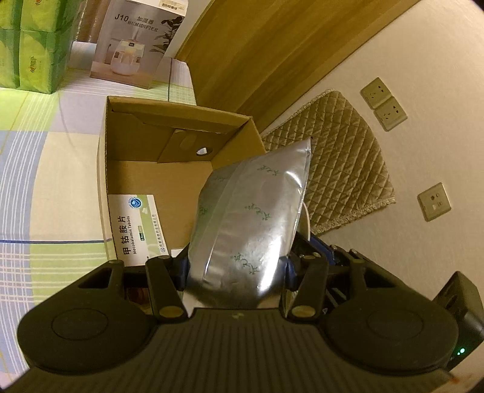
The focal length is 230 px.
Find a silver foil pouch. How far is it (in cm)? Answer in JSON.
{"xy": [251, 224], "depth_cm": 11.6}
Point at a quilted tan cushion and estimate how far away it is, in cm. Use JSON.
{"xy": [339, 169], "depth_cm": 63.2}
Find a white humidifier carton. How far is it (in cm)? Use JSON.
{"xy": [136, 45], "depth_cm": 30.5}
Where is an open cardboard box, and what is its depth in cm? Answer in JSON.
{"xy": [133, 145], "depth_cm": 29.0}
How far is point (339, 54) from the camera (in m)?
0.612
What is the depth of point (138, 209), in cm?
27.1
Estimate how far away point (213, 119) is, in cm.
29.8
